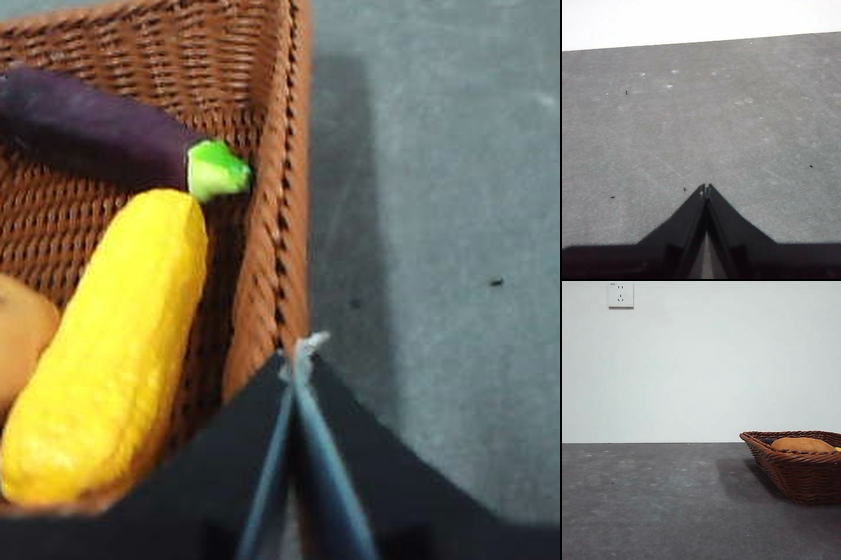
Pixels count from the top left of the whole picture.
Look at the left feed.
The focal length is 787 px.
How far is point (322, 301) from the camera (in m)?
0.300
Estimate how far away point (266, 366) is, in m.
0.119
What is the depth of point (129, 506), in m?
0.080
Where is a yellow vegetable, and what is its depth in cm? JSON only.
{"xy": [114, 341], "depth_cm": 23.0}
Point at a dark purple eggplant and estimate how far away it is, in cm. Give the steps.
Position in the image: (88, 129)
Endpoints: (97, 181), (126, 99)
Size in the image = sqrt((126 - 97)**2 + (181 - 99)**2) = 87 px
Physical size ~ 3.9 cm
Distance from the camera = focal length * physical size / size in the image = 787 * 3.9 / 87 = 35.3 cm
